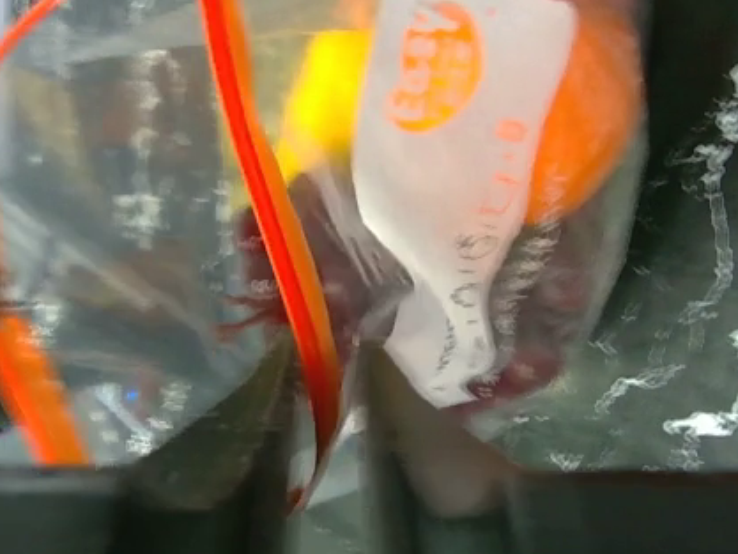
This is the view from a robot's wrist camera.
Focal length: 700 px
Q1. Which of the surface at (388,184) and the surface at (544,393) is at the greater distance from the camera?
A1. surface at (544,393)

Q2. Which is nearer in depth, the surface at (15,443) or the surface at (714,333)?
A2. surface at (714,333)

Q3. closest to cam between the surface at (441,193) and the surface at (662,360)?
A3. surface at (441,193)

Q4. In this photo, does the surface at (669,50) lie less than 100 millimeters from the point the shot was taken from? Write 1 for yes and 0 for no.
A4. 0

